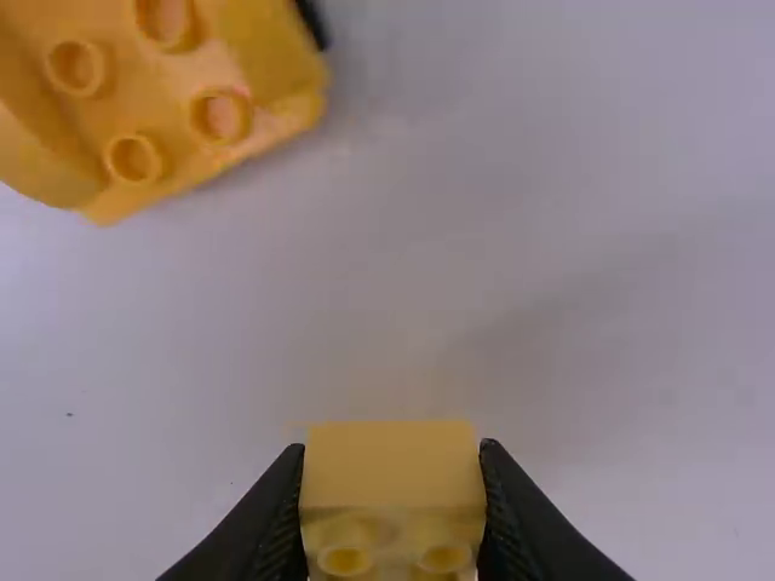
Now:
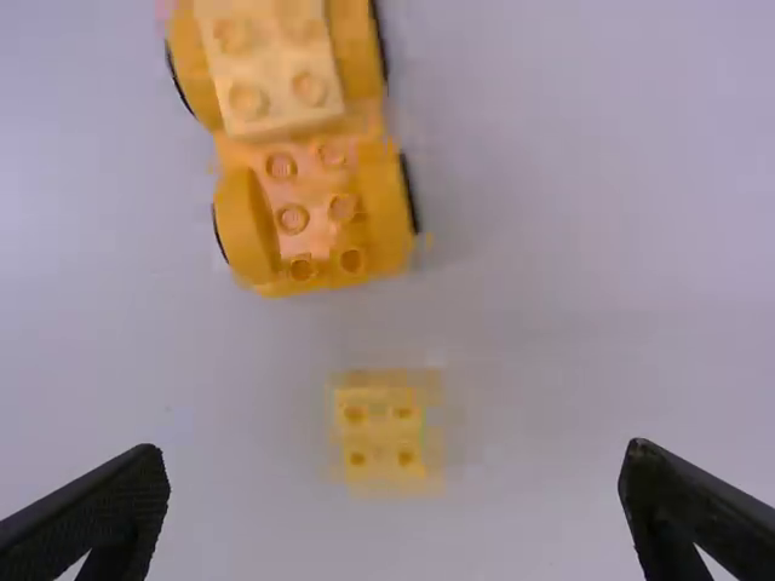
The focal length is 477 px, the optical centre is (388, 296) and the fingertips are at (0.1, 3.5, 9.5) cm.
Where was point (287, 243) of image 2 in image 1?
[94, 115]
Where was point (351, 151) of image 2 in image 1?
out of view
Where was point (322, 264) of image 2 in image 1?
[165, 138]
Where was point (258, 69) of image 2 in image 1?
out of view
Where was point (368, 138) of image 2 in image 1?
out of view
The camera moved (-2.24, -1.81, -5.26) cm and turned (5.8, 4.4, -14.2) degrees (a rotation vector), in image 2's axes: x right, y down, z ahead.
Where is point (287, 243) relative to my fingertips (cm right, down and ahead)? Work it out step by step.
Match in image 1: (94, 115)
Lens distortion: small
With the camera's turn undone = (94, 115) rotated by (-5.8, -4.4, 14.2) degrees = (104, 90)
Shift in x = 104 − 287 = -183 px
Pixels from centre = 104 − 388 = -284 px
Depth = (focal length × move right − pixels from centre × move ahead) / shift = (477 × (-2.24) − (-284) × (-5.26)) / (-183) = (-1068.48 − 1493.84) / (-183) = -2562.32 / (-183) = 14.0 cm
Right of the camera = (x − centre x) × depth / focal length = (287 − 388) × 14.0 / 477 = -3.0 cm
Down from the camera = (y − centre y) × depth / focal length = (243 − 296) × 14.0 / 477 = -1.6 cm
Offset = (right, down, depth) − fingertips = (-3.0, -1.6, 14.0) − (0.1, 3.5, 9.5) = (-3.1, -5.1, 4.5) cm
Would closing now pinch that exact spot? no
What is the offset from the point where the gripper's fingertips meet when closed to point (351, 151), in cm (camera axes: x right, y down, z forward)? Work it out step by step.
Match in image 1: out of view, so can't triangulate
Depth by eye ≈ 12.9 cm
Right of the camera = (x − centre x) × depth / focal length = (351 − 388) × 12.9 / 477 = -1.0 cm
Down from the camera = (y − centre y) × depth / focal length = (151 − 296) × 12.9 / 477 = -3.9 cm
Offset = (right, down, depth) − fingertips = (-1.0, -3.9, 12.9) − (0.1, 3.5, 9.5) = (-1.1, -7.4, 3.4) cm
Would closing now pinch that exact spot? no
